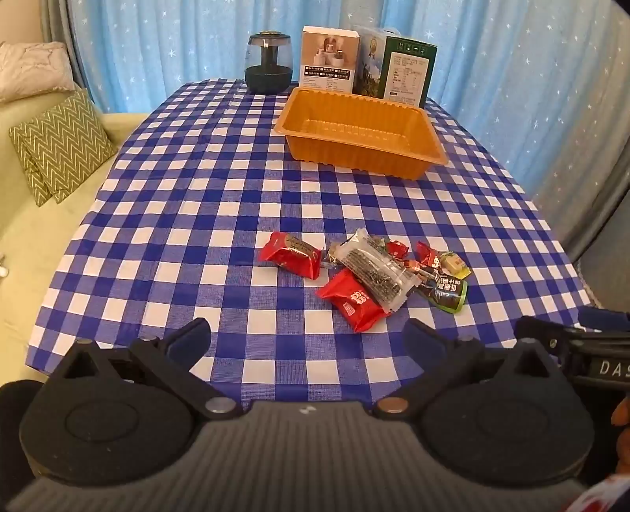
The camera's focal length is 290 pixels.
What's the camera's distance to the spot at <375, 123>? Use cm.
55.2 cm
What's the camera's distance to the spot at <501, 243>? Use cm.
38.2 cm
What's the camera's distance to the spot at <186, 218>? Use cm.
36.6 cm
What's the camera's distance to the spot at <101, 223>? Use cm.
34.5 cm
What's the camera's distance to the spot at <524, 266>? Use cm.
35.2 cm
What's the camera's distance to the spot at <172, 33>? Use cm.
80.0 cm
